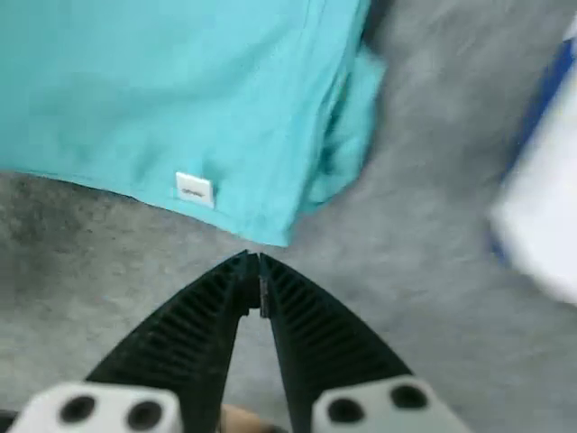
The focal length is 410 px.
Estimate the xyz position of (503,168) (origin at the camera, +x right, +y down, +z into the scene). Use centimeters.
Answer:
(10.4, -2.0, 19.4)

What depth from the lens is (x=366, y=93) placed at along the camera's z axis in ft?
0.584

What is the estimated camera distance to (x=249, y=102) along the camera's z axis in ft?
0.608

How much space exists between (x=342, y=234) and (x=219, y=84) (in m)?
0.094

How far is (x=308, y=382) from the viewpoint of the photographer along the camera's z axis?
0.084 metres

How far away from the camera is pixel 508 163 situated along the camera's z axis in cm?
19.3

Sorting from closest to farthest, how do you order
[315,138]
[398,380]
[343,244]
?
[398,380] < [315,138] < [343,244]

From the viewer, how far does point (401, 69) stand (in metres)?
0.181

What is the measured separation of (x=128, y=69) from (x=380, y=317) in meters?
0.178

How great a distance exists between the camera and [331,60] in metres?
0.172

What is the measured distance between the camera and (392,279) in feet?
0.714

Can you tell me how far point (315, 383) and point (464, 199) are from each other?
148mm

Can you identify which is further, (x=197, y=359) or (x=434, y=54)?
(x=434, y=54)

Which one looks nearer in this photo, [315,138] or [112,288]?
[315,138]

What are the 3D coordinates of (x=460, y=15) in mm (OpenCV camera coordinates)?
(74, -82, 173)

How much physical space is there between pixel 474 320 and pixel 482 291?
0.019 m

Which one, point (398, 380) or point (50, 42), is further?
point (50, 42)

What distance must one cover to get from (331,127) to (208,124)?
57 millimetres

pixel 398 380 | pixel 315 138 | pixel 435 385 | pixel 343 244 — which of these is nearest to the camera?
pixel 398 380

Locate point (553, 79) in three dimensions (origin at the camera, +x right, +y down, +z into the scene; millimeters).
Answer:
(115, -56, 176)

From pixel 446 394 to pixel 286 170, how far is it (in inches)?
6.74

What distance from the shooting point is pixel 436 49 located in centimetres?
17.8

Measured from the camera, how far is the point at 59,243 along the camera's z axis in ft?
0.714
